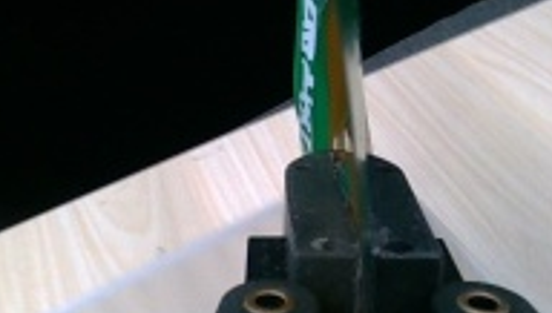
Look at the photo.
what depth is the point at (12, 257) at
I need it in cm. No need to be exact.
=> 36 cm
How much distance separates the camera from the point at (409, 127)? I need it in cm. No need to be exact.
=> 37 cm
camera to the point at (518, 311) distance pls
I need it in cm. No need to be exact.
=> 7 cm
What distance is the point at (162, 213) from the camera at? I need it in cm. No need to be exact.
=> 36 cm
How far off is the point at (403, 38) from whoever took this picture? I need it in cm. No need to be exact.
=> 115 cm
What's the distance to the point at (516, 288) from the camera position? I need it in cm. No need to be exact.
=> 29 cm
